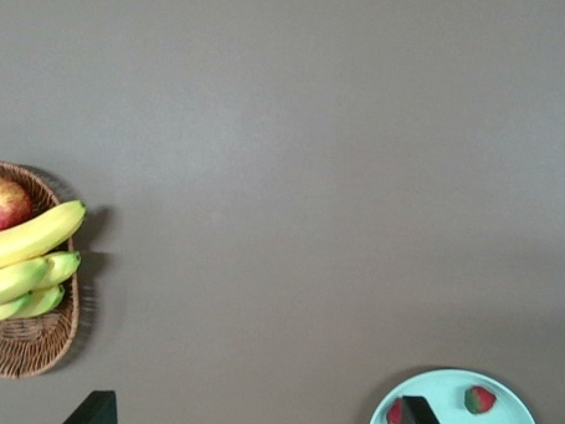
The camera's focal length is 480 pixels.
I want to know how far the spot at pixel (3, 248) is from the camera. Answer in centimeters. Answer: 54.4 centimeters.
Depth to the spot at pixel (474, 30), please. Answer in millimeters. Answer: 540 millimeters.
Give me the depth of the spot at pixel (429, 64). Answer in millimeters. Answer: 549 millimeters.
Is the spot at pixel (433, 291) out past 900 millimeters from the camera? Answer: No.
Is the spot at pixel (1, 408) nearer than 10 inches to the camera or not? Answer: No.
